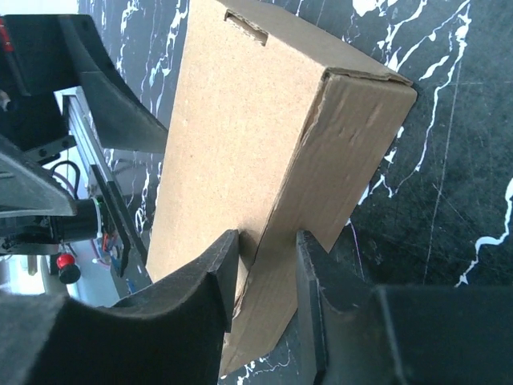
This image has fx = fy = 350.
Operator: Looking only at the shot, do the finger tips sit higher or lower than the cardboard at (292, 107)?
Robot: Lower
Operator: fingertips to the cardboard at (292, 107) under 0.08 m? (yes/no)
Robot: Yes
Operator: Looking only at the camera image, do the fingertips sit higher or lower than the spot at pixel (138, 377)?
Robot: Higher
